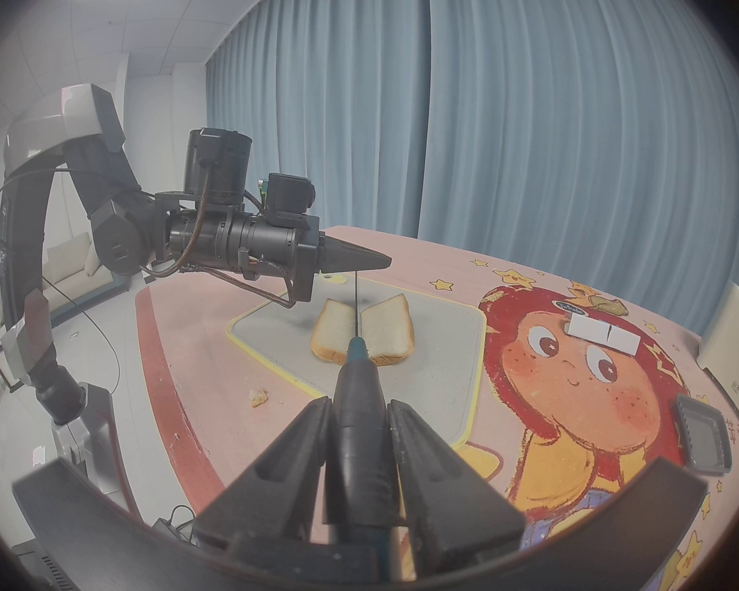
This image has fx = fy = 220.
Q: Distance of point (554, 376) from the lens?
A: ~166 mm
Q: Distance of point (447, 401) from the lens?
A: ~152 mm
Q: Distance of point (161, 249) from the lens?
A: ~139 mm
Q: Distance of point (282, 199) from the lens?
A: ~157 mm
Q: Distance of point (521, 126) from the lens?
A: ~604 mm
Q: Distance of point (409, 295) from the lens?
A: ~291 mm
